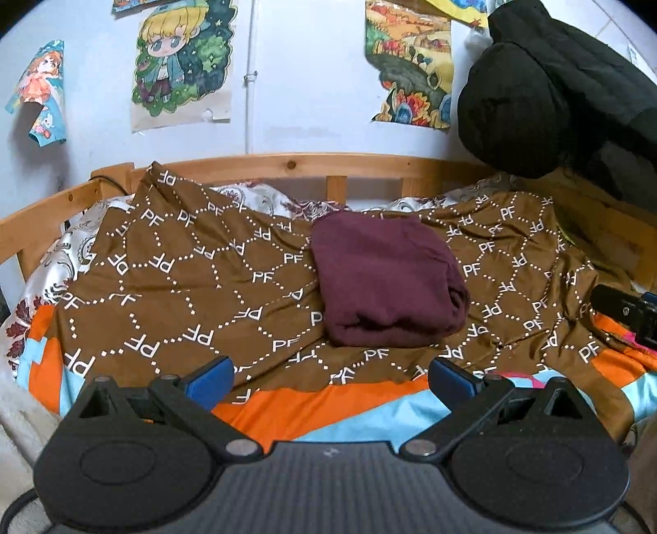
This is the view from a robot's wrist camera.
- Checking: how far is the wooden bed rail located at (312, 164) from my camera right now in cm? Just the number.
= 64.6
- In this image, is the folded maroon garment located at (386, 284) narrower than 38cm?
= Yes.
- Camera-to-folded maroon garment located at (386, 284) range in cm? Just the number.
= 37.6
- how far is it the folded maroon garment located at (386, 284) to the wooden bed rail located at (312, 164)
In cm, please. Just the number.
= 39.6
